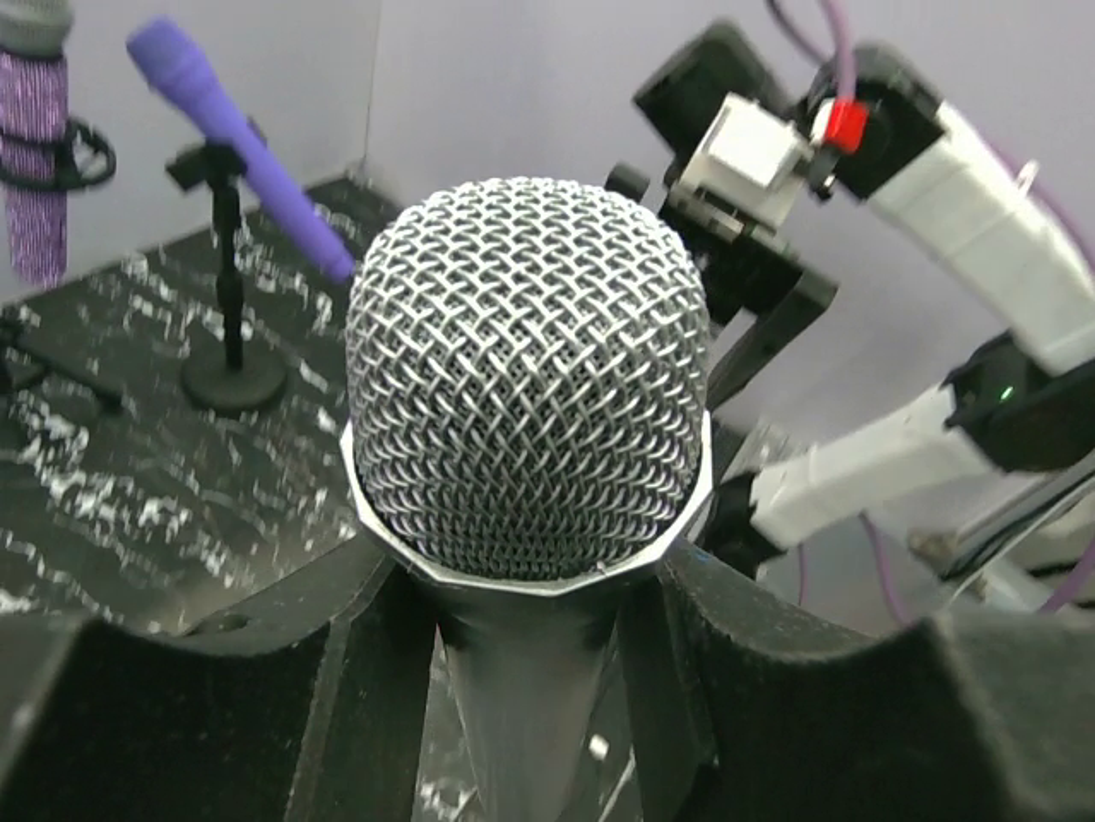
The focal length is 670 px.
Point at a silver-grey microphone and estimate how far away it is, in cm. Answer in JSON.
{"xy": [526, 440], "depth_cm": 7.5}
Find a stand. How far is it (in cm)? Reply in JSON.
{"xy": [233, 377], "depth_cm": 72.6}
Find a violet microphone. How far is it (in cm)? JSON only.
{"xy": [36, 26], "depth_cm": 40.5}
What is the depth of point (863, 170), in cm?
38.2
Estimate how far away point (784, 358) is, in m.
0.865
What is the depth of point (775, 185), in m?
0.326
